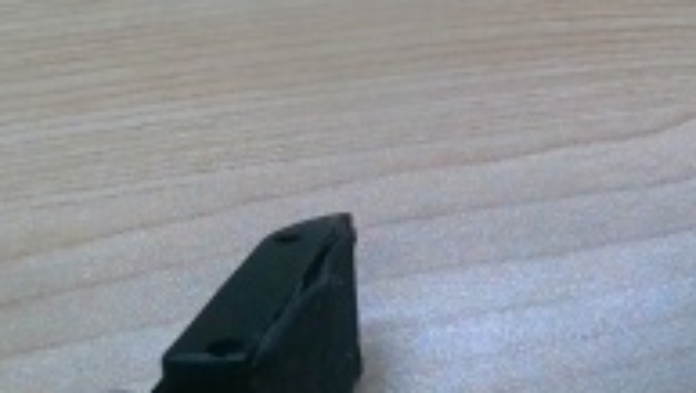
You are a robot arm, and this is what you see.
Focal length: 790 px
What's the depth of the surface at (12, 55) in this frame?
~151mm
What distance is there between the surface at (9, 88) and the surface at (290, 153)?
~51mm
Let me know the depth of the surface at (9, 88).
~147mm
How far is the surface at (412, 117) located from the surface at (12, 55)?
~72mm
